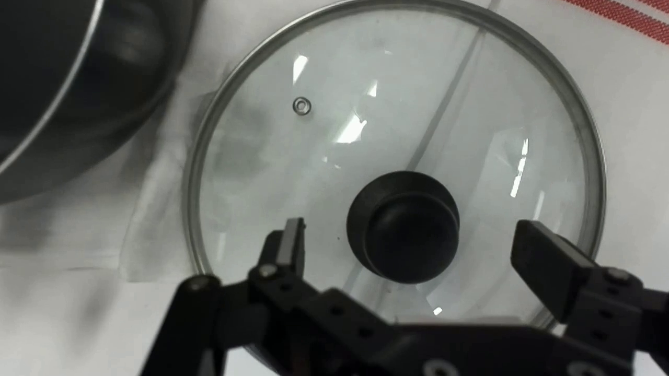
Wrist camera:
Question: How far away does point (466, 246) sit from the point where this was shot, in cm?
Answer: Close to 23.8 cm.

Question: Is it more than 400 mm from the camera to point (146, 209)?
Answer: Nope.

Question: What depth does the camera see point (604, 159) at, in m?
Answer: The depth is 0.222 m.

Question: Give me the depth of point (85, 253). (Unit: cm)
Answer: The depth is 24.0 cm.

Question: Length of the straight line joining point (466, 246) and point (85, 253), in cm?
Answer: About 23.8 cm, straight-line.

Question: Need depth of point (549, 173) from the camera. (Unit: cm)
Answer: The depth is 22.9 cm.

